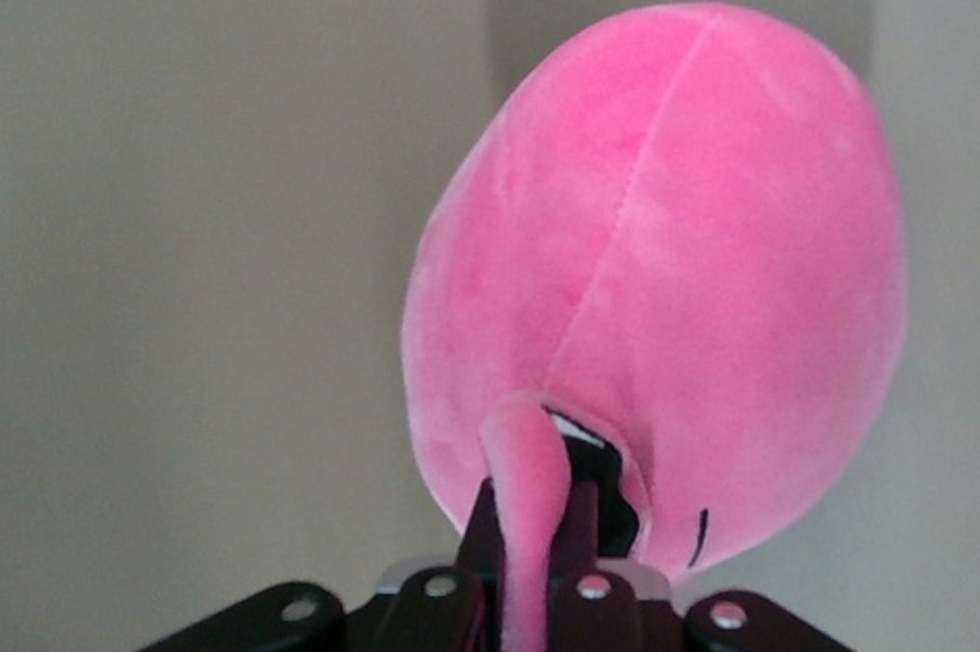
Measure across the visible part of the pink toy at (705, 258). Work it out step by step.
Physical size ≈ 15.1 cm
Edge pixels: (436, 495), (873, 111)
Size in pixels = √((873 - 436)² + (495 - 111)²) = 582 px
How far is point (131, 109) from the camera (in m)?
0.404
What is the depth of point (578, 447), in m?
0.156
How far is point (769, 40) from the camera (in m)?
0.207
